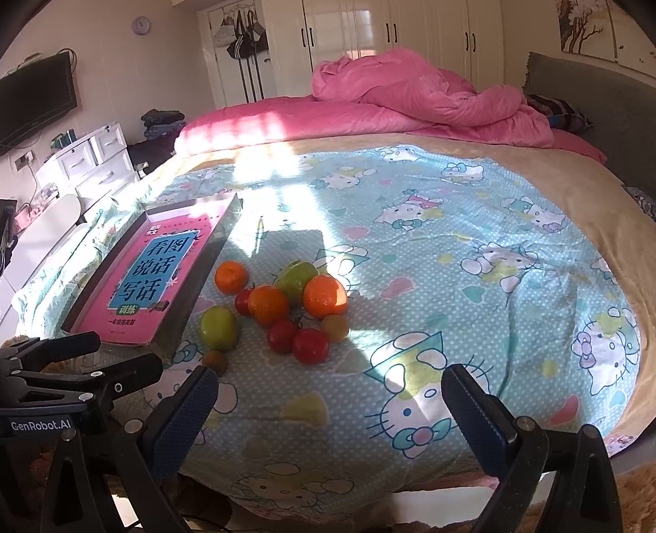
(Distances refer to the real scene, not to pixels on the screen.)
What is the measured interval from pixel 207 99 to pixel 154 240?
129.74 inches

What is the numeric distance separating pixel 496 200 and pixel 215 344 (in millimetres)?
476

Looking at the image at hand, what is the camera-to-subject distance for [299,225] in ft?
1.282

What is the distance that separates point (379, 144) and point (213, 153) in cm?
56.3

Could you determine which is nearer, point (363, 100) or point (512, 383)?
point (512, 383)

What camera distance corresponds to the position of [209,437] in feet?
0.629

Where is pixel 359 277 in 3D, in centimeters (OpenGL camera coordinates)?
(3.5, -1.2, -29.4)

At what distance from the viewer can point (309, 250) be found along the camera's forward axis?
0.344 m

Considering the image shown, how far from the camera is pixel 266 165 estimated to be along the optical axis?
2.020 ft

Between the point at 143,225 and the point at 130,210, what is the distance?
0.170 meters

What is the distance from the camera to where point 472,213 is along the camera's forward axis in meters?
0.373

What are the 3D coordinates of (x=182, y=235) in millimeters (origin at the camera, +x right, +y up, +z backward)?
(-244, 56, -404)

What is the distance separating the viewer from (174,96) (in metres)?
2.051

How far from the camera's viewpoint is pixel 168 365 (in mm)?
235

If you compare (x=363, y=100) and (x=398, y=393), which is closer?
(x=398, y=393)

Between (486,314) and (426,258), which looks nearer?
(486,314)

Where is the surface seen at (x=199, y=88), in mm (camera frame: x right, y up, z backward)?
(-1532, 2189, -2464)

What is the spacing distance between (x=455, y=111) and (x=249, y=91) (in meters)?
3.149

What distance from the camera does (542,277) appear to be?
0.250 metres

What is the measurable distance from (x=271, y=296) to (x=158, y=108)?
2.723 metres

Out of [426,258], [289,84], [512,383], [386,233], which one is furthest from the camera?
[289,84]

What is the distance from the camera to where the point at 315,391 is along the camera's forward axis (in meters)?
0.199

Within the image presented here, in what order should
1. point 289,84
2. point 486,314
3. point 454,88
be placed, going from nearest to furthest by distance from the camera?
1. point 486,314
2. point 454,88
3. point 289,84
